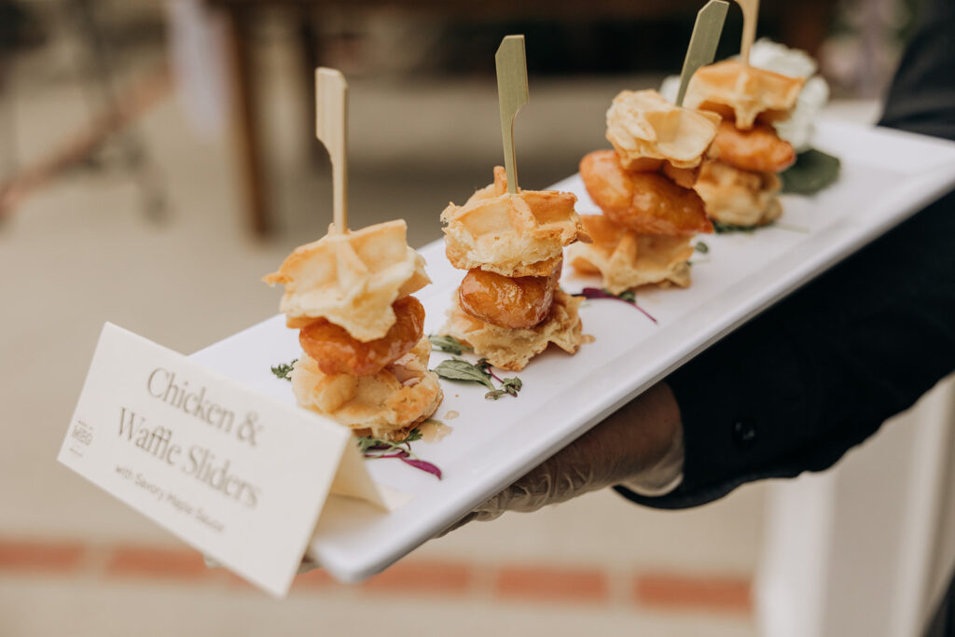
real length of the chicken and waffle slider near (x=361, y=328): 6.6 cm
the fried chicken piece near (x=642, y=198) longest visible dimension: 5.6 cm
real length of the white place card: 9.4 cm
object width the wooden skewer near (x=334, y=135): 0.9 cm
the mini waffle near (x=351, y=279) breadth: 4.6 cm
